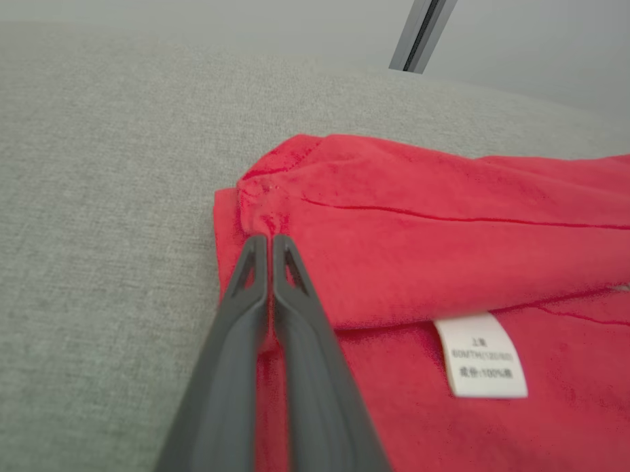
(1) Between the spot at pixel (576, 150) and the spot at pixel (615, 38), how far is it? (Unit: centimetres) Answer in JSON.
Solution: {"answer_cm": 56.3}
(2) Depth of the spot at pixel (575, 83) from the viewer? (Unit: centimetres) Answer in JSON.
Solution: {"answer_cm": 66.8}
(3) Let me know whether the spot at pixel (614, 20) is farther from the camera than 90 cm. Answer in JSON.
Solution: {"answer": false}
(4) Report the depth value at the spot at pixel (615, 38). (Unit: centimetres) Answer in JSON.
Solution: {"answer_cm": 60.8}
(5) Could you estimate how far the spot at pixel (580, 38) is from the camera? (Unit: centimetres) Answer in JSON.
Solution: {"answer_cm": 60.6}
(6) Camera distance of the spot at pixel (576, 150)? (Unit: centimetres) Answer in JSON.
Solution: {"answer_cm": 26.4}
